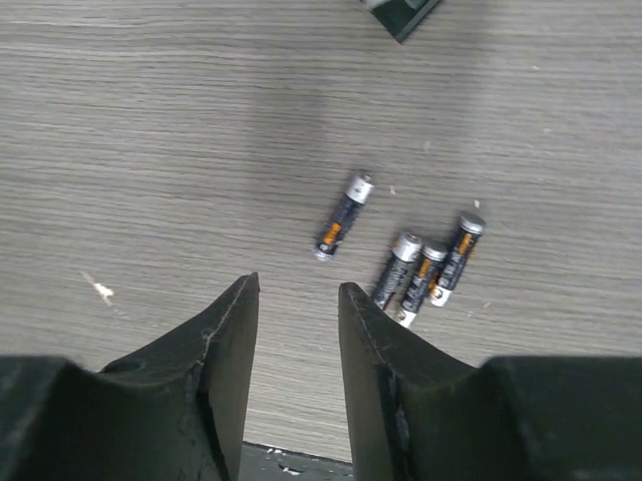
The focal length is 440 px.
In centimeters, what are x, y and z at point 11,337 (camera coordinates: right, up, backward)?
(-19.7, -6.1, -26.6)

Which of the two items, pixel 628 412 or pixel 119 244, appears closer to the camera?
pixel 628 412

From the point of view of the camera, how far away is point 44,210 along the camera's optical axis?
0.718ft

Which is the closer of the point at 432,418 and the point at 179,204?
the point at 432,418

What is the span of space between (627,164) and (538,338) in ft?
0.276

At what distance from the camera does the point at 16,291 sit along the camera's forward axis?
24.8 cm

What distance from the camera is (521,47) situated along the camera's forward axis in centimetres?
15.4

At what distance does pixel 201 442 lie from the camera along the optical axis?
2.76 inches

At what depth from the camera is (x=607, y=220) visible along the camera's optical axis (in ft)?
0.575

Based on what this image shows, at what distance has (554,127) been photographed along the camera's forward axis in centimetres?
16.4

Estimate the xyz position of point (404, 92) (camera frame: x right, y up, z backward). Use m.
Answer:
(0.032, 0.056, -0.167)

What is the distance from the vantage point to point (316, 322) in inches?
8.66

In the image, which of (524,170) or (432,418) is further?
(524,170)

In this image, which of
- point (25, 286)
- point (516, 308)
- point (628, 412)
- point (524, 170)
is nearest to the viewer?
point (628, 412)

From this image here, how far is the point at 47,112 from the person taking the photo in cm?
19.5

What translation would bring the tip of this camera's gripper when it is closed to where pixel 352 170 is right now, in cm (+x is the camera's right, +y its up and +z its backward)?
(2.2, 4.7, -3.4)

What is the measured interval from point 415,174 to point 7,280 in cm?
23.7

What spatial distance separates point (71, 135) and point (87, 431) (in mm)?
195

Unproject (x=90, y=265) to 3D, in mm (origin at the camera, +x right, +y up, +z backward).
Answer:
(-125, -13, -229)

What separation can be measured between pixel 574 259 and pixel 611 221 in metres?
0.020

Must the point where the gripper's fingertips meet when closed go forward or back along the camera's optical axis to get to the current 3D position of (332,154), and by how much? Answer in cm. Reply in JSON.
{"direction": "forward", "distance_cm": 3.3}

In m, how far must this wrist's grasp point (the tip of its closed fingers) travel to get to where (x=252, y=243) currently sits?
0.064

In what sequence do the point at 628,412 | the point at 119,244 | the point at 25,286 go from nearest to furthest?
the point at 628,412, the point at 119,244, the point at 25,286

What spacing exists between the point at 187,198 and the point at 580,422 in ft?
0.628

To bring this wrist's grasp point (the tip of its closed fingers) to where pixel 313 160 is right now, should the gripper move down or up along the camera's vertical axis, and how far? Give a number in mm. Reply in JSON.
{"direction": "up", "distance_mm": 51}

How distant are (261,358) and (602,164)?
7.16 inches

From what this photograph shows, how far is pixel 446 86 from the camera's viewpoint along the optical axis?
0.163 m
